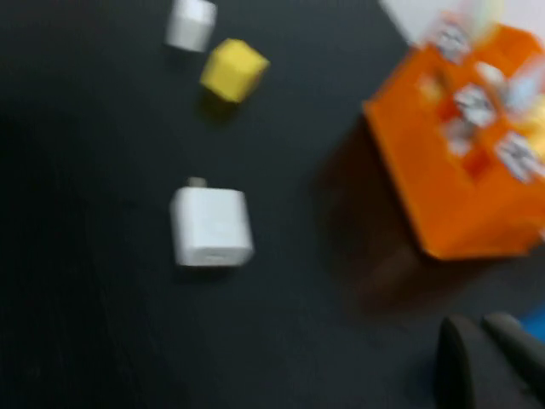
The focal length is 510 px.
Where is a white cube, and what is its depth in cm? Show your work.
Position in the image: (210, 225)
Edges: (207, 188), (215, 266)
Apparent size = √((215 − 207)² + (266 − 188)²) = 78 px
Physical size ≈ 6.1 cm
Distance from the camera = focal length × physical size ÷ apparent size = 510 × 6.1 ÷ 78 = 39.9 cm
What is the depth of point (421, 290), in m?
0.473
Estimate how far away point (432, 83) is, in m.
0.496
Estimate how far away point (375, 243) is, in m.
0.481
